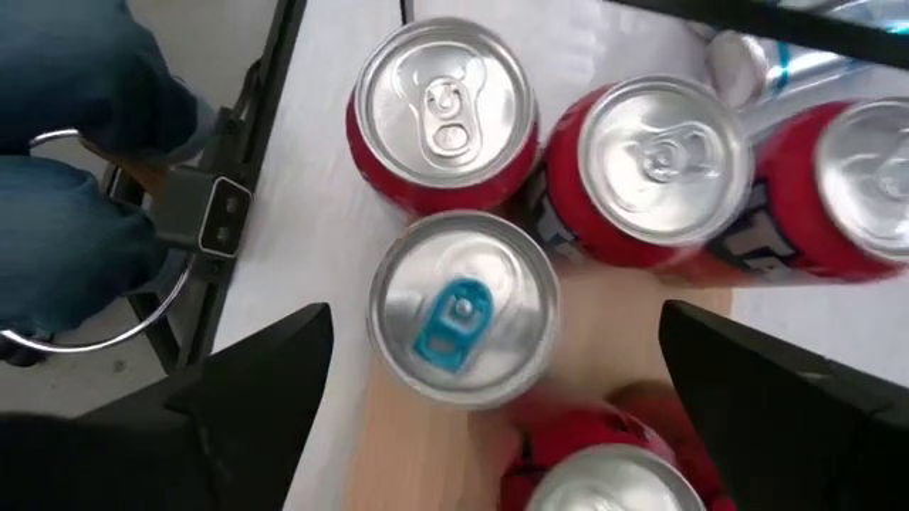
### If I want the jaws centered on the cylindrical blue-tabbed aluminium can seen at (x=764, y=70) vertically in the wrist view, how far up or down do I go?
Up 2.5 inches.

### For the red can seen at (x=818, y=232), give the up-or-down offset from the gripper's boresight in the wrist image.
Up 0.4 inches.

### How far forward along the gripper's pointing direction does the silver can seen at (x=465, y=314) sit relative to the gripper's fingertips?
Roughly 0.6 inches.

### Would lining up on the red can seen at (x=818, y=232) mean heading right? (yes/no)
Yes.

